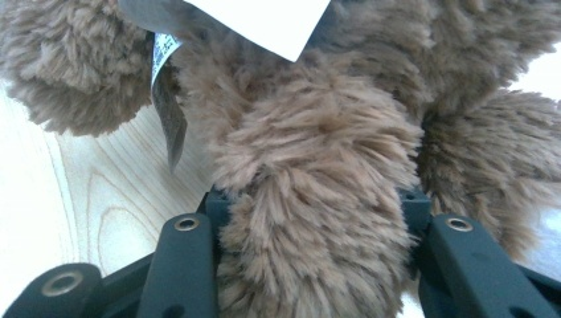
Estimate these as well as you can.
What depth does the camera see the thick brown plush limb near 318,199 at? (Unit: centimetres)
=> The thick brown plush limb near 318,199 is at a depth of 7.0 cm.
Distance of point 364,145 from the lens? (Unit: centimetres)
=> The camera sees point 364,145 at a depth of 7.4 cm.
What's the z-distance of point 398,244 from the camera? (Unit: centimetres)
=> Looking through the camera, point 398,244 is about 7.1 cm away.
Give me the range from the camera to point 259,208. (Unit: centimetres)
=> From where the picture was taken, point 259,208 is about 7.2 cm away.
